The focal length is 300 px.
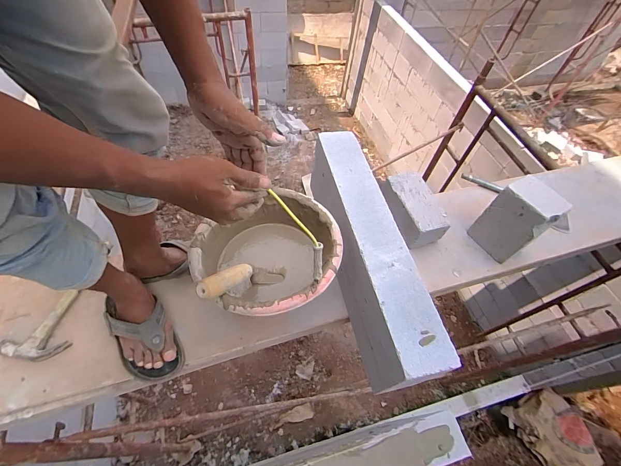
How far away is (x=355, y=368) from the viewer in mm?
2006

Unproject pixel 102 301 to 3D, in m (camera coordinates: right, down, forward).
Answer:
(-0.462, 0.151, 0.669)

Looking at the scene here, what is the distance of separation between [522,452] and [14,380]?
2420 mm

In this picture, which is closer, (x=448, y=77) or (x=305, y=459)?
(x=305, y=459)

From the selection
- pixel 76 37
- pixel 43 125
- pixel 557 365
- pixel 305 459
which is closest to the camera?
pixel 43 125

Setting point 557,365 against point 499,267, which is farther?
point 557,365

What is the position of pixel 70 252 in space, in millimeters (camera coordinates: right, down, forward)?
(-358, 29, 448)

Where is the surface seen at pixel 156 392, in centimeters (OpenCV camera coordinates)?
(-99.9, 103.3, 194.8)

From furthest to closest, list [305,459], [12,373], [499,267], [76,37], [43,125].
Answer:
[499,267], [305,459], [12,373], [76,37], [43,125]

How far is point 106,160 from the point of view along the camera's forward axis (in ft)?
0.923

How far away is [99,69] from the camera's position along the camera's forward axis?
0.353 meters

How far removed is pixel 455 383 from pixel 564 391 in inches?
29.44

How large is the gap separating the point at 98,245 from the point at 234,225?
0.254 metres

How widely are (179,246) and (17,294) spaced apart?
0.338m

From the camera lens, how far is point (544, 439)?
5.888ft

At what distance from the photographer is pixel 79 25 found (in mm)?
339

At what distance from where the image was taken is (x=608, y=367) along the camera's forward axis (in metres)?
1.463

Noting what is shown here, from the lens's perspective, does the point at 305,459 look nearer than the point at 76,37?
No

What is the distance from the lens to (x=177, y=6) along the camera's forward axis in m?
0.321

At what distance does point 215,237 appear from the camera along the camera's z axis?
61.9cm

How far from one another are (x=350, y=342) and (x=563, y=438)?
1318 mm

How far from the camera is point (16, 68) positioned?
1.097ft

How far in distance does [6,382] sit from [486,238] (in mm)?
1104
